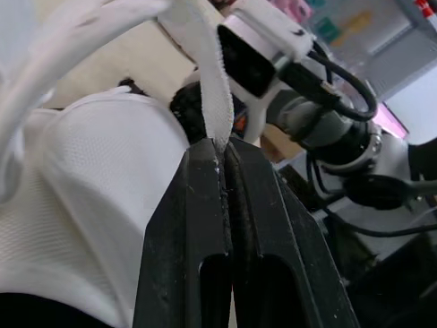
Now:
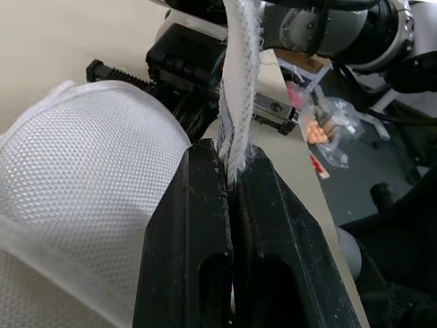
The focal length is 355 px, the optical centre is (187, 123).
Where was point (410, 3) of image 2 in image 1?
[382, 131]
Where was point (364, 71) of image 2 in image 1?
[330, 171]
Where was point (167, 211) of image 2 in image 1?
on the gripper
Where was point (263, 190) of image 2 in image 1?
on the gripper
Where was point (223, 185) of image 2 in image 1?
on the gripper
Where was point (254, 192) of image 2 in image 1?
on the gripper
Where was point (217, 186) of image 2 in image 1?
on the gripper
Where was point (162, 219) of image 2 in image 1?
on the gripper
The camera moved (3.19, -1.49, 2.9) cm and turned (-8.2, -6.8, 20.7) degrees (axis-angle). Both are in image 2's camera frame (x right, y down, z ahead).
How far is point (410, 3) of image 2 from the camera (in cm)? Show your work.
Match in image 1: (382, 131)
Lens distortion: small
With the camera's turn undone = (382, 131) rotated by (8.2, 6.8, -20.7) degrees = (425, -5)
Parallax in x = 425 - 410 = 15 px
Pixels from centre = 425 - 187 = 238 px
Depth = (focal length * move right - pixels from centre * move ahead) / parallax = (355 * 3.19 - 238 * 2.9) / 15 = (1132.45 - 690.2) / 15 = 442.25 / 15 = 29.5 cm
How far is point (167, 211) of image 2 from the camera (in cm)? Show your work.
Match in image 1: it moves with the camera, so can't triangulate
Depth: about 6.5 cm
